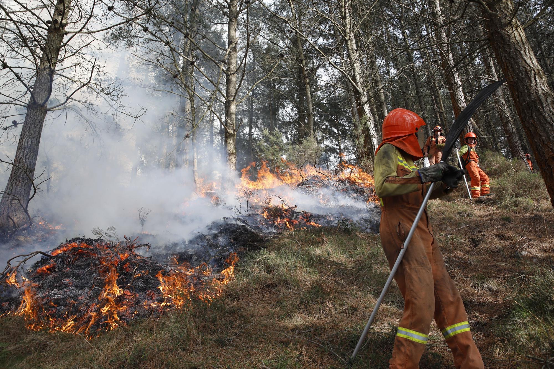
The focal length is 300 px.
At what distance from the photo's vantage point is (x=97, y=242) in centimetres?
565

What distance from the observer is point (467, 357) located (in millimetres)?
2129

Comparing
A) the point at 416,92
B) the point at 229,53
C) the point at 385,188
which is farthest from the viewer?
the point at 416,92

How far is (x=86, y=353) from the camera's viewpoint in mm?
3137

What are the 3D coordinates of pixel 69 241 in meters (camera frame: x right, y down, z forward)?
(-3.85, 1.07, 5.52)

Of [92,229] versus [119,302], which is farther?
[92,229]

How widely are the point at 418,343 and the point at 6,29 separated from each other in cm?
835

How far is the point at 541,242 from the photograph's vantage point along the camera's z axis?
5.01 m

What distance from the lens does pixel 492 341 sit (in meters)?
2.84

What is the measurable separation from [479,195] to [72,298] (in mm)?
9971

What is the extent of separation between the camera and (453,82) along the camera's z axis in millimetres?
9172

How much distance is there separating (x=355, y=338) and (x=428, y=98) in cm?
2147

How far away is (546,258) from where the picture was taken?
14.3 ft

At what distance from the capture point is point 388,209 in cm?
252

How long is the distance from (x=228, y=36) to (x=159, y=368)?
1014 cm

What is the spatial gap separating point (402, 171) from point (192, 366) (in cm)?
270

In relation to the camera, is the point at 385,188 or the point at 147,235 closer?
the point at 385,188

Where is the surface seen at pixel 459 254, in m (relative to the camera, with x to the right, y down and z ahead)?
(3.20, 1.22, 5.20)

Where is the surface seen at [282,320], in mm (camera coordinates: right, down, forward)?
(69, 1743, 3787)

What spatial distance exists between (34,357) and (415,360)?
379cm

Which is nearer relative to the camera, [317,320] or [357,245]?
[317,320]

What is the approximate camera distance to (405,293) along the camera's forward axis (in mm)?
2334

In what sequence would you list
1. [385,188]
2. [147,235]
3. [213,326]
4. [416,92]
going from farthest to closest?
[416,92] → [147,235] → [213,326] → [385,188]
